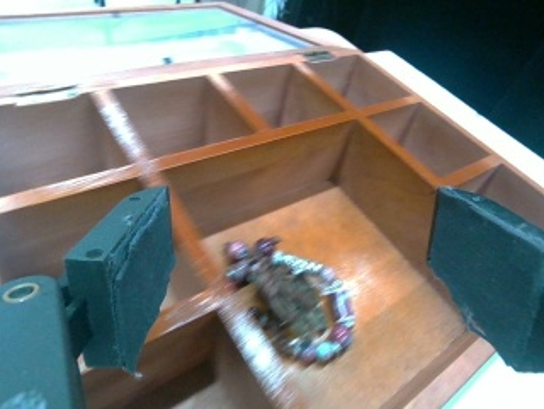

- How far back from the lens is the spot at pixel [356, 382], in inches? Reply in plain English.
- The spot at pixel [356, 382] sits 6.4 inches from the camera.
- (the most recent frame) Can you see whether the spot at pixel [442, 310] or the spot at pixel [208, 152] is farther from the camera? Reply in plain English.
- Between the spot at pixel [442, 310] and the spot at pixel [208, 152], the object deeper in the scene is the spot at pixel [442, 310].
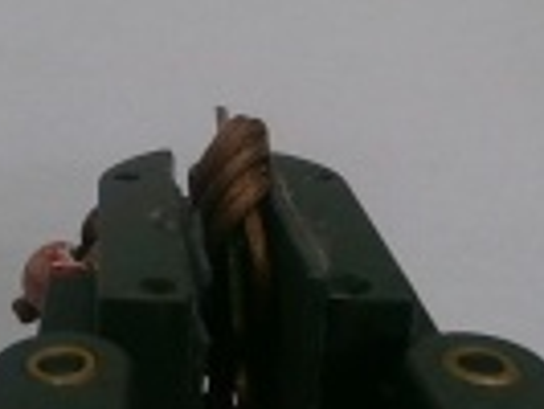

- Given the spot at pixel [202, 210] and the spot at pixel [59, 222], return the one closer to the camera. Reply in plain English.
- The nearer to the camera, of the spot at pixel [202, 210] and the spot at pixel [59, 222], is the spot at pixel [202, 210].
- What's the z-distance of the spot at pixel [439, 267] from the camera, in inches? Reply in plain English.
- Judging by eye, the spot at pixel [439, 267] is 7.1 inches from the camera.
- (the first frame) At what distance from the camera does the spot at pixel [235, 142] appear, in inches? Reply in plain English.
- The distance from the camera to the spot at pixel [235, 142] is 7.0 inches.
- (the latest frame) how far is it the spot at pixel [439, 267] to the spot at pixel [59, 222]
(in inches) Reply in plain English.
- The direct distance between the spot at pixel [439, 267] and the spot at pixel [59, 222] works out to 2.9 inches.
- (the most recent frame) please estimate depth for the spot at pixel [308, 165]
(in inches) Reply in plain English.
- Along the camera's viewing axis, the spot at pixel [308, 165] is 4.2 inches out.
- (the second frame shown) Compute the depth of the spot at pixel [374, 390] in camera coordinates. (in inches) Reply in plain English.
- The z-distance from the camera to the spot at pixel [374, 390] is 3.2 inches.
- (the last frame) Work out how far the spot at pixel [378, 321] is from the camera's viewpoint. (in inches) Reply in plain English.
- The distance from the camera to the spot at pixel [378, 321] comes out to 3.2 inches.
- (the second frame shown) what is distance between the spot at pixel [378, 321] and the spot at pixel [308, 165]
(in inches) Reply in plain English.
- The estimated distance from the spot at pixel [308, 165] to the spot at pixel [378, 321] is 1.2 inches.
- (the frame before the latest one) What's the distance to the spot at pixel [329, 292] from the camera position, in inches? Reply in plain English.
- Along the camera's viewing axis, the spot at pixel [329, 292] is 7.3 inches out.
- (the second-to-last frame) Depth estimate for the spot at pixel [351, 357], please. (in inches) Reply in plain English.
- The distance between the lens and the spot at pixel [351, 357] is 6.7 inches.
